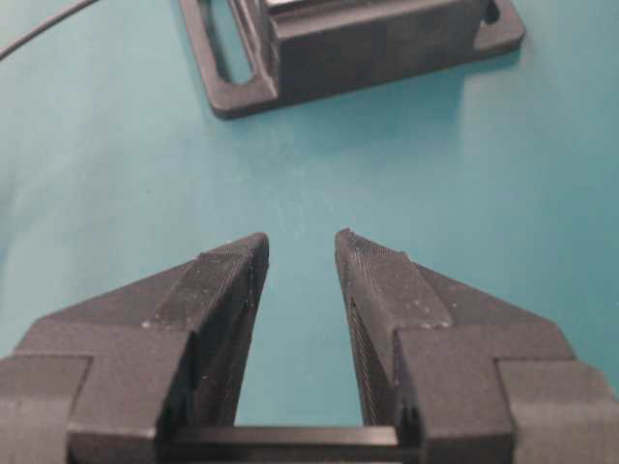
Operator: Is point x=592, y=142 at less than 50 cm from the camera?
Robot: yes
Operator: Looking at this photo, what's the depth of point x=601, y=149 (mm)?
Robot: 290 mm
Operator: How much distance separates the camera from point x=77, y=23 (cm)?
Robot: 34.7 cm
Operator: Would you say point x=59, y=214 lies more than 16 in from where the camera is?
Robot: no
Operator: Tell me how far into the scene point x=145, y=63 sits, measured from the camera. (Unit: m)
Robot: 0.339 m
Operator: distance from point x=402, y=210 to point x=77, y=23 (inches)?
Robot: 8.2 in
